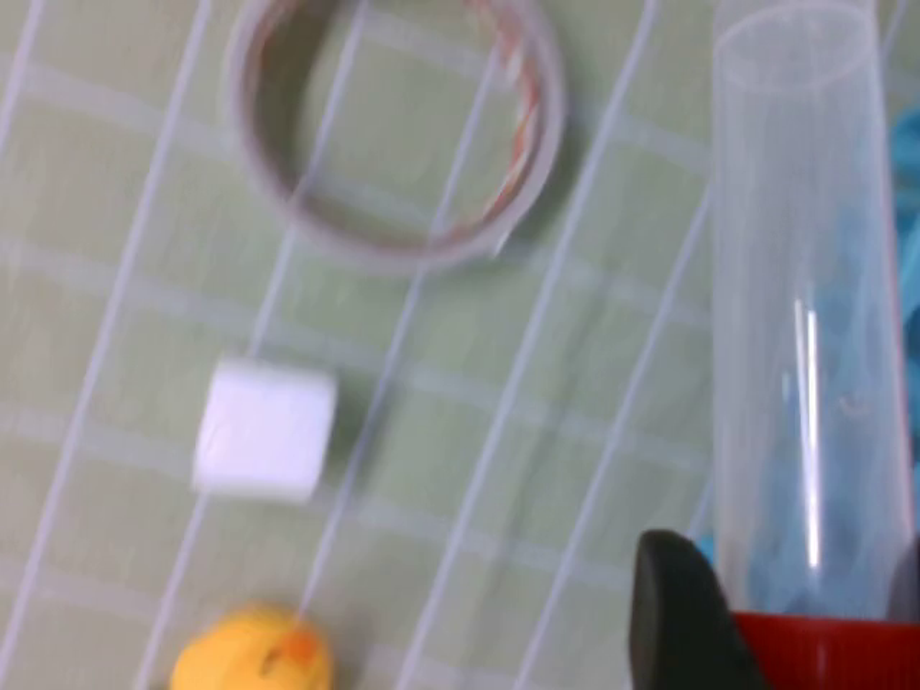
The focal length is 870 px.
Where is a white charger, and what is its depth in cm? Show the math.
Location: (266, 424)
Edges: (204, 421), (327, 444)
Size in the image = sqrt((327 - 204)**2 + (444 - 421)**2) = 125 px
True size ~ 3.6 cm
Depth = focal length * true size / size in the image = 870 * 3.6 / 125 = 25.1 cm
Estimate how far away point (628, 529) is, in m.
0.318
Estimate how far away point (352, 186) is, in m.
0.275
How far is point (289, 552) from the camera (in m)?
0.288
